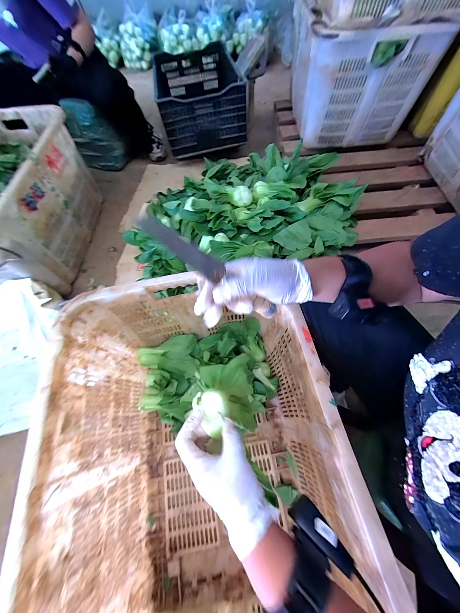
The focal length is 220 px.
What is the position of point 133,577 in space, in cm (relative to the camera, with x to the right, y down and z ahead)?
(-20.6, 57.9, 46.2)

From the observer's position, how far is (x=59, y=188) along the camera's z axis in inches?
29.48

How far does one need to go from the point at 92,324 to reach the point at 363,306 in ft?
1.713

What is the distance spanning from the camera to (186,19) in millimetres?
1433

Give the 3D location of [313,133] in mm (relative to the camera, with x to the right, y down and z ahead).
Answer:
(350, -728, 910)

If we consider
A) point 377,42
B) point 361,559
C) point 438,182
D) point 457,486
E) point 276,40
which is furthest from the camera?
point 276,40

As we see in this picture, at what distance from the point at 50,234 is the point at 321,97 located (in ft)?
3.515

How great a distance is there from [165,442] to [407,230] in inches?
41.58

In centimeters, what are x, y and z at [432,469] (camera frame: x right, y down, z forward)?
(17.4, 14.0, 18.6)

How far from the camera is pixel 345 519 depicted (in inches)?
12.64

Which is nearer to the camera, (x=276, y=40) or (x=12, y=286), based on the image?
(x=12, y=286)

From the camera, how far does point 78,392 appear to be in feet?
1.378

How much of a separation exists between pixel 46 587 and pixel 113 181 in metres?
1.369

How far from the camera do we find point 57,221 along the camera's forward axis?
75.1 cm

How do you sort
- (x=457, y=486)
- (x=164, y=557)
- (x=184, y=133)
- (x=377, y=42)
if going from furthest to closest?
(x=184, y=133) > (x=377, y=42) > (x=164, y=557) > (x=457, y=486)

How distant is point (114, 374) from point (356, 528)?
0.543 m

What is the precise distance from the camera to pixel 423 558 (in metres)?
0.255

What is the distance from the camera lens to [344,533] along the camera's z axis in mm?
339

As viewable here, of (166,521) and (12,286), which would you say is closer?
(166,521)

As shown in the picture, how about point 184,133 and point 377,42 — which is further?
point 184,133

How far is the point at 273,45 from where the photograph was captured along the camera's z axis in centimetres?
139.6

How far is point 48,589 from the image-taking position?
295 mm

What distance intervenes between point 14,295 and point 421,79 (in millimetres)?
1628
